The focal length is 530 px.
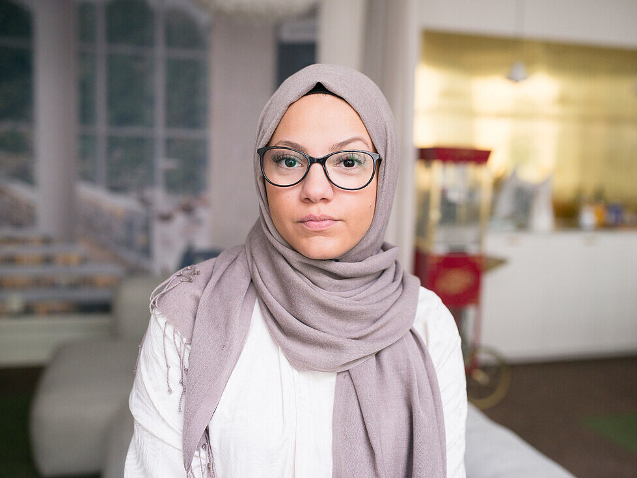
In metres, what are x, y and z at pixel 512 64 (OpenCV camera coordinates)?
(1.46, -1.31, 3.98)

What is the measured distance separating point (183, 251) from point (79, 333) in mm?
928

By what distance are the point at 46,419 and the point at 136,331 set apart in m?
0.94

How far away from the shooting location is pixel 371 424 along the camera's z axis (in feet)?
3.35

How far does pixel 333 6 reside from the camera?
95.9 inches

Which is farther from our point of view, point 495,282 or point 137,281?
point 495,282

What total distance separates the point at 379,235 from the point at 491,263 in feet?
8.32

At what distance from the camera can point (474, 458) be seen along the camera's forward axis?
132cm

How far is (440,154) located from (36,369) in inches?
114

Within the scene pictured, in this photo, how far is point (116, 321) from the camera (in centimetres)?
309

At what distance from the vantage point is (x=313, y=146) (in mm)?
944

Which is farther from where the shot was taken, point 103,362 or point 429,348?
point 103,362

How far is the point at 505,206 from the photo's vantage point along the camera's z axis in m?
4.03

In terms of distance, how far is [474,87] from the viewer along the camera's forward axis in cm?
400

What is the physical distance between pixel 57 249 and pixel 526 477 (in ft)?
12.0

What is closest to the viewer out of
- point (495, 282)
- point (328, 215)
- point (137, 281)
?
point (328, 215)

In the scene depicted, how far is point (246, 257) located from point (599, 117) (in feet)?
13.6

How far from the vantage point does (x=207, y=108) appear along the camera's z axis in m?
4.05

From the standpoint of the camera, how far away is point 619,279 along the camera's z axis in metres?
4.02

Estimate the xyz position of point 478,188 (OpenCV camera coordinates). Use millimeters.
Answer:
(969, -305, 3211)

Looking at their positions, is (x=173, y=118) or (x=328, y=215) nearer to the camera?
(x=328, y=215)

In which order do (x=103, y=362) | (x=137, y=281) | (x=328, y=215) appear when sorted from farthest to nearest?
(x=137, y=281) → (x=103, y=362) → (x=328, y=215)

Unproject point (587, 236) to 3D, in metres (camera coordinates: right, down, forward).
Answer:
(1.99, -0.02, 3.91)
